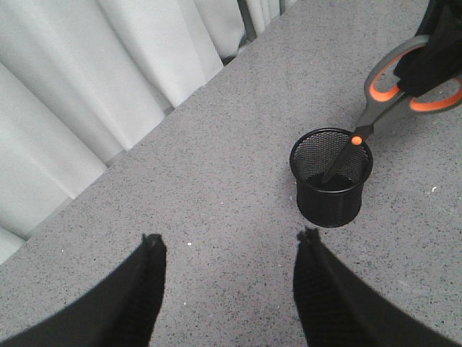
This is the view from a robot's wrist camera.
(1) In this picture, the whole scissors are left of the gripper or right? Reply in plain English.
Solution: Right, no doubt.
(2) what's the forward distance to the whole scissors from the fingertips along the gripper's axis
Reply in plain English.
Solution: 22 cm along the approach axis.
